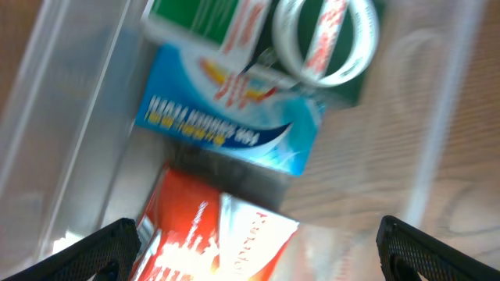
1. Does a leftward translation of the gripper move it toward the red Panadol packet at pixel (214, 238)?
yes
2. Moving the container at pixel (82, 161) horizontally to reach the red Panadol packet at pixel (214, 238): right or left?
right
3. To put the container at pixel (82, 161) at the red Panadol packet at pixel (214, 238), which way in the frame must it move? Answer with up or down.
down
